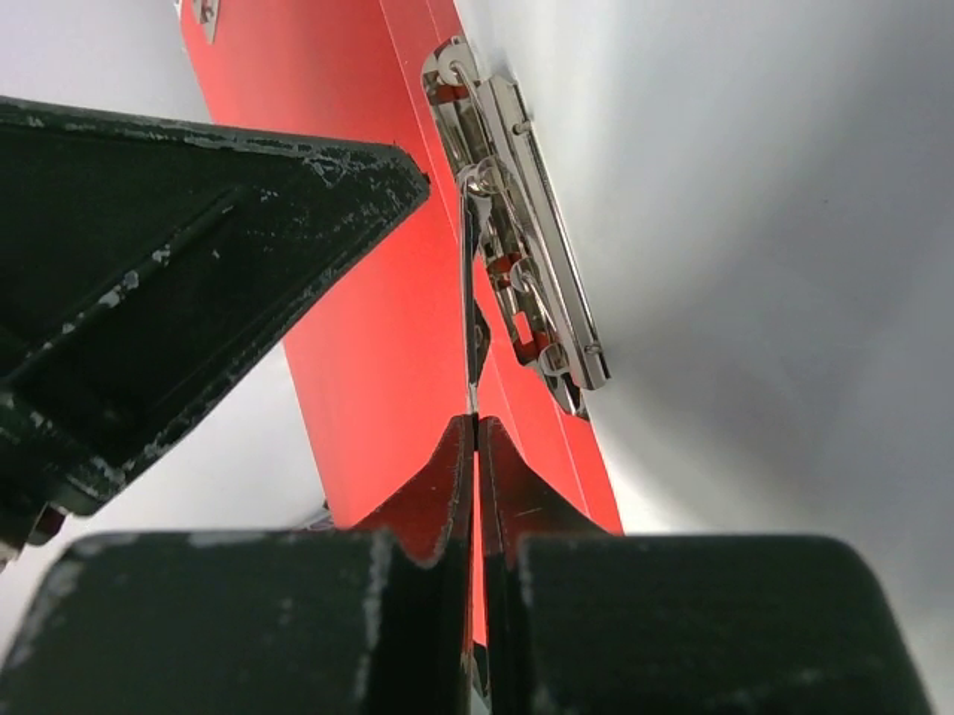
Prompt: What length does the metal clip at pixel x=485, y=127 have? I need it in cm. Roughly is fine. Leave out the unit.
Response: 9

